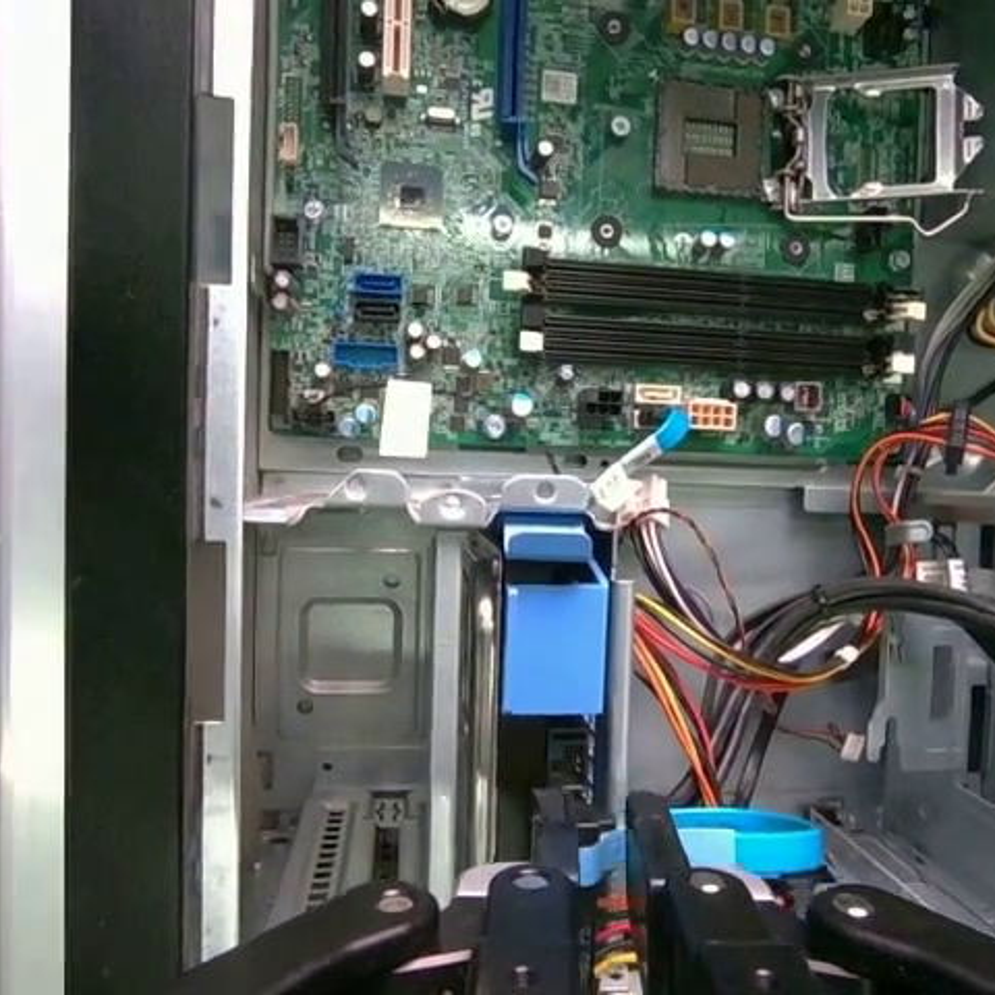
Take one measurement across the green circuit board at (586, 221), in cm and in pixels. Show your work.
Actual size ~ 23.9 cm
Opposite edges: (273, 212), (907, 232)
Size in pixels = sqrt((907 - 273)**2 + (232 - 212)**2) = 634 px
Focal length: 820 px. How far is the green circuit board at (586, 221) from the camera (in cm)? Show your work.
Depth = focal length * actual size / size in pixels = 820 * 23.9 / 634 = 30.9 cm
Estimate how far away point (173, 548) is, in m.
0.14
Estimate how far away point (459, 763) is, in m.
0.17
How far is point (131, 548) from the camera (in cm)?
13.4
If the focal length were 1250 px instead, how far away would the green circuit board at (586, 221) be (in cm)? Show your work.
Depth = focal length * actual size / size in pixels = 1250 * 23.9 / 634 = 47.1 cm
